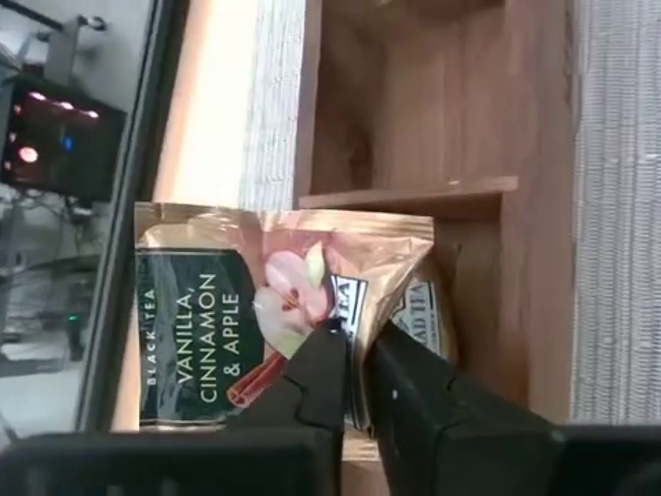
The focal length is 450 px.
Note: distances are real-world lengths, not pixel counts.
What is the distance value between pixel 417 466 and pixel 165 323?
0.240 feet

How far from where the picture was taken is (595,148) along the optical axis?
142 mm

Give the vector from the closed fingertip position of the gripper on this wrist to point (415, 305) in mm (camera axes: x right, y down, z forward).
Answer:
(19, -4, 17)

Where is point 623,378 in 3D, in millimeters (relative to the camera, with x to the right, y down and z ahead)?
(84, 37, 131)

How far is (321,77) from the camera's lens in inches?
6.00

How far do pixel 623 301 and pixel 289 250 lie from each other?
9.9 cm

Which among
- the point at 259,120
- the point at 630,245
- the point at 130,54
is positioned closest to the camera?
the point at 630,245

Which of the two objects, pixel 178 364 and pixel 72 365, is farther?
pixel 72 365

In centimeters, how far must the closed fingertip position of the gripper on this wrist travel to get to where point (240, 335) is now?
2.7

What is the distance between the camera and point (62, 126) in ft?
6.712

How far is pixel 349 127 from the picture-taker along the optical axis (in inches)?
6.46

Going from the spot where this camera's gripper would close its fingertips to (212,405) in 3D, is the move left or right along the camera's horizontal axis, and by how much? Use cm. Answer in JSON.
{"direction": "left", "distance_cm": 3.3}

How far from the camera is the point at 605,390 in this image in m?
0.133

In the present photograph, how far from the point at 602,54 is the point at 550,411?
0.110 m

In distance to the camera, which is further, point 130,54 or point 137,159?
point 130,54

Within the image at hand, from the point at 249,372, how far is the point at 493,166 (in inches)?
4.15

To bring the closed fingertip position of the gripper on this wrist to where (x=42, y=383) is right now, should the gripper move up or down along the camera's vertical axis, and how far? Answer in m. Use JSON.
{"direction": "down", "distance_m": 0.687}

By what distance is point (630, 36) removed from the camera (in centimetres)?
14.0

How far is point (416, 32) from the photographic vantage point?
0.541 feet

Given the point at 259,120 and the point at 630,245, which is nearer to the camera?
the point at 630,245

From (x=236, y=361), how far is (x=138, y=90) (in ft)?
0.855

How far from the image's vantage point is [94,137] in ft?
7.018

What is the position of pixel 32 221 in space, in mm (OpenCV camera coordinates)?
(-1576, -142, 2264)

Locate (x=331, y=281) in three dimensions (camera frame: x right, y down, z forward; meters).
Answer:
(0.000, 0.008, 0.102)

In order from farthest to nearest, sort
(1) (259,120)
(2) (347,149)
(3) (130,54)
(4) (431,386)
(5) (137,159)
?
(3) (130,54) → (5) (137,159) → (1) (259,120) → (2) (347,149) → (4) (431,386)

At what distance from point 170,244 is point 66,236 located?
93.27 inches

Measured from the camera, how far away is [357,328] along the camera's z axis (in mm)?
97
